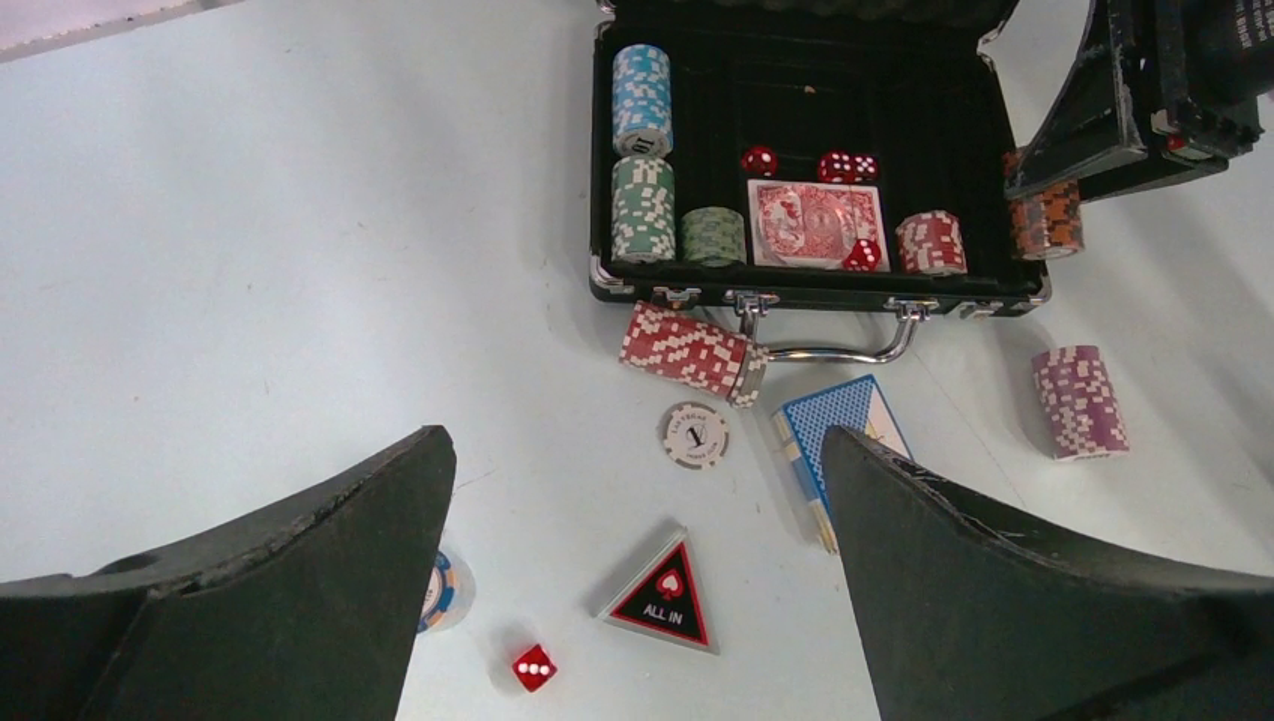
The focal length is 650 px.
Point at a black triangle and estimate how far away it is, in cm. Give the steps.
Position in the image: (661, 609)
Opposite edges: (645, 577), (708, 640)
Apparent span = √((708 - 645)² + (640 - 577)²) = 89 px
Real span ≈ 4.7 cm
Distance = focal length · real span / apparent span = 650 · 4.7 / 89 = 34.3 cm
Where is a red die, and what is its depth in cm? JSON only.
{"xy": [532, 667], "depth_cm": 32.4}
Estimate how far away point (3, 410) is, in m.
0.352
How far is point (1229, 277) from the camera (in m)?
0.479
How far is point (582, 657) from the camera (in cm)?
34.4
